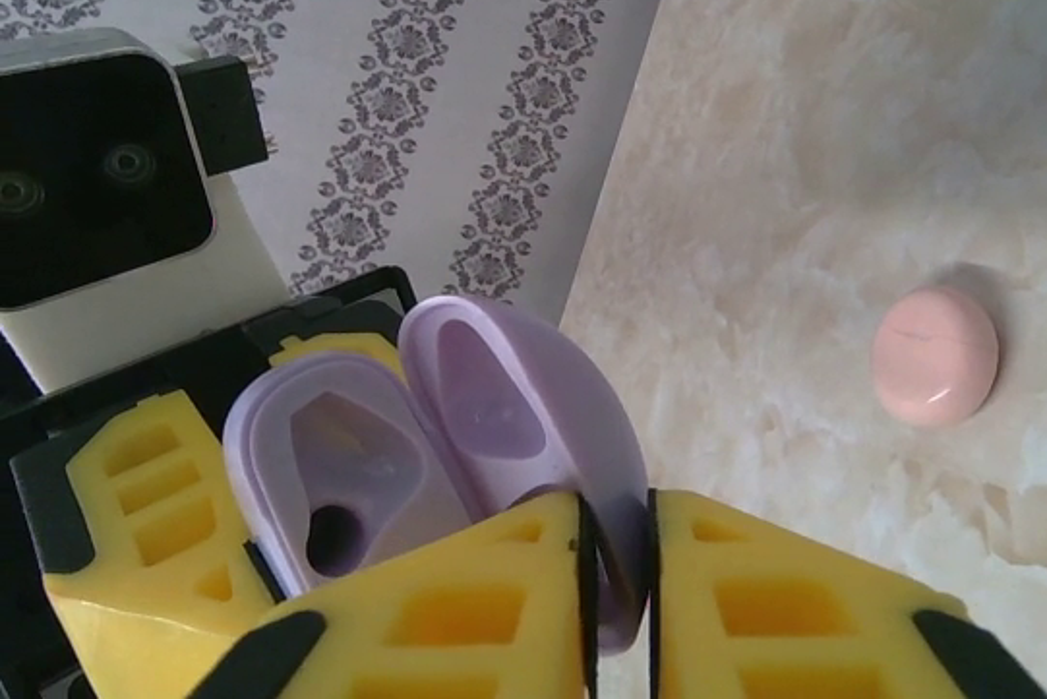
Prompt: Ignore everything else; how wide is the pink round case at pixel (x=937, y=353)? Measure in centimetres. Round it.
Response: 4 cm

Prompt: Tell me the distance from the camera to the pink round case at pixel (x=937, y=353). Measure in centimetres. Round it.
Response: 25 cm

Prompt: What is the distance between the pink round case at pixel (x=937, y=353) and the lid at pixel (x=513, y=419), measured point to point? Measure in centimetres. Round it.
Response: 20 cm

